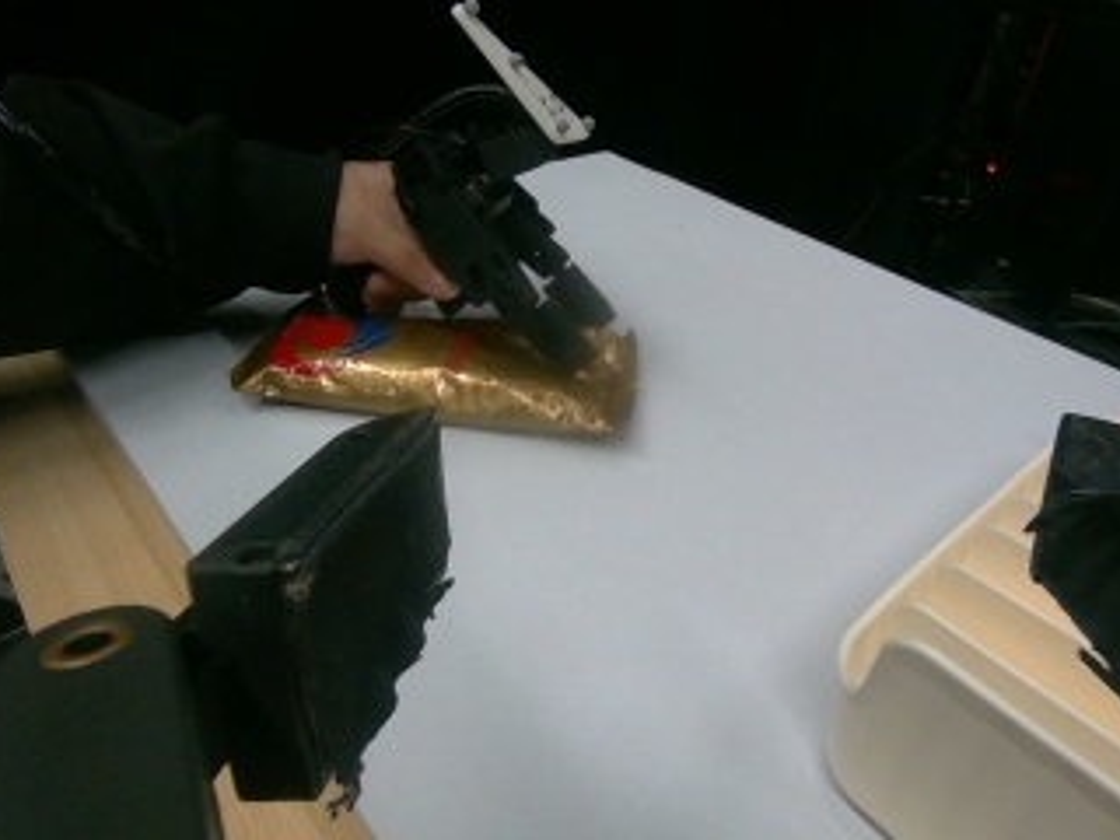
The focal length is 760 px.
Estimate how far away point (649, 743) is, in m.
0.253
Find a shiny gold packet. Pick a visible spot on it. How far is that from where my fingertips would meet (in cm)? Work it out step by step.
Where the fingertips would meet: pixel (724, 463), depth ≈ 11.2 cm
Shiny gold packet: pixel (369, 362), depth ≈ 37.7 cm
Forward = object depth - fingertip depth = 37.7 - 11.2 = 26.5 cm
Right of the fingertips ≈ -15.5 cm
Down from the fingertips ≈ -3.5 cm
Total distance = √(forward² + right² + down²) = √(26.5² + (-15.5)² + (-3.5)²) = 30.9 cm
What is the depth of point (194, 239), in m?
0.366
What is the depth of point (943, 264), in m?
2.026
